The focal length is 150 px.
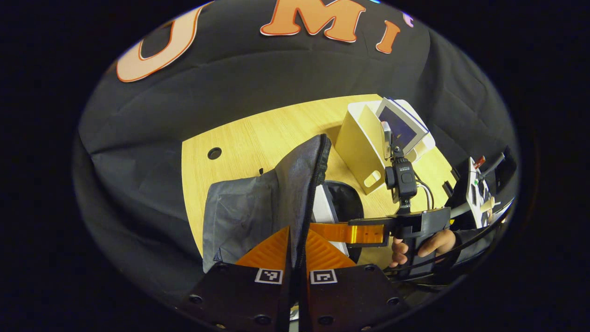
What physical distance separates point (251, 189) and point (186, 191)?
0.232 meters

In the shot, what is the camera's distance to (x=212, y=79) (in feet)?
1.031

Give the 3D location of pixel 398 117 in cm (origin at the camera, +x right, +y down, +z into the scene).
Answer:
(27.4, -14.7, 30.1)

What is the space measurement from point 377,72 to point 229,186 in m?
0.849

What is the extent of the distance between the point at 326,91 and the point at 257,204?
59.1 cm

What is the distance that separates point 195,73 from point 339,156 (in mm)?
544

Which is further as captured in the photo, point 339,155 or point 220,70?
point 339,155

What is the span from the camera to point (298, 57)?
0.357 m

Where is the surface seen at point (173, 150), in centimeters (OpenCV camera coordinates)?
(-51.0, -7.5, 45.9)

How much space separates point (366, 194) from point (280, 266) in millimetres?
396

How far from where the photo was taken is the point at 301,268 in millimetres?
73

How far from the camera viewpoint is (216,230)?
0.294m

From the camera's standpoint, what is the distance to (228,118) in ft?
1.646

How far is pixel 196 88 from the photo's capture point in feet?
1.027

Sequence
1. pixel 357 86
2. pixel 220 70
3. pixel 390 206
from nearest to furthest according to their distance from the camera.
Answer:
pixel 220 70
pixel 390 206
pixel 357 86

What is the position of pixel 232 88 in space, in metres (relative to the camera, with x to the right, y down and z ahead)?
(-0.201, -0.283, 0.384)

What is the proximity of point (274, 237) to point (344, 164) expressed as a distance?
0.392 meters

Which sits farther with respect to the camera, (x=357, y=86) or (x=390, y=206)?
(x=357, y=86)

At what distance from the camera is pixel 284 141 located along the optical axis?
0.490m

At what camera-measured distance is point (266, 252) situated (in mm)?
92

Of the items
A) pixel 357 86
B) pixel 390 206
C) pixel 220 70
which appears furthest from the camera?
pixel 357 86

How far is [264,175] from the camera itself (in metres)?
0.399

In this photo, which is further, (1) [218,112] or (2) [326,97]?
(2) [326,97]
